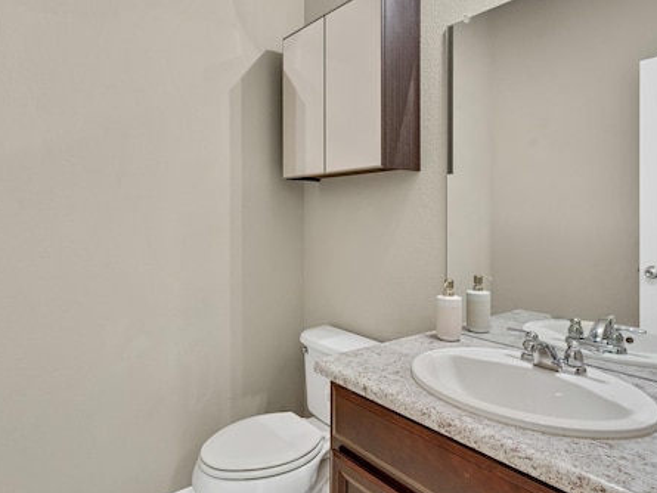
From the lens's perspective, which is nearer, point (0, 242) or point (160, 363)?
point (0, 242)

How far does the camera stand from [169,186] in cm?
161

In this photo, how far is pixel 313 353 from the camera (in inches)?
70.8

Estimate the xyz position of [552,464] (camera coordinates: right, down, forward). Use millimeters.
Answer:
(348, 342, 701)

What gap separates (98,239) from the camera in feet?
4.76

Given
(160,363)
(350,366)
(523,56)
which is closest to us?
(350,366)

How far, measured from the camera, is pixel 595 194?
1167 mm

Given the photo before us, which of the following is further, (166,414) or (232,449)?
(166,414)

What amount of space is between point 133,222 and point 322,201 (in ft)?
2.81

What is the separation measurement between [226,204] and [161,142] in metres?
0.38

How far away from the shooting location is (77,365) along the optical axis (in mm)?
1435

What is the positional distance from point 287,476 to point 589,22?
1.58 m

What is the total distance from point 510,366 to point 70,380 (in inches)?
57.0

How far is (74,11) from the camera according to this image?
136cm

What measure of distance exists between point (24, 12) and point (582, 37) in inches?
68.2

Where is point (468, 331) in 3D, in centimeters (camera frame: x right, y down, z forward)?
(45, 27, 141)

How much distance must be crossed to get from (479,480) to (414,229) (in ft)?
3.09

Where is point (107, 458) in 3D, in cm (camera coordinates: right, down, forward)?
(-85, 81, 152)

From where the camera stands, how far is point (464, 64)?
4.69ft

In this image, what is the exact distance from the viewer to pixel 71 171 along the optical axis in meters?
1.38

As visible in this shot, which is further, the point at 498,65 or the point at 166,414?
the point at 166,414

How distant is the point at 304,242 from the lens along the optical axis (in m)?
2.07

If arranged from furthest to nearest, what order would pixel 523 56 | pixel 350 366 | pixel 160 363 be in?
pixel 160 363, pixel 523 56, pixel 350 366
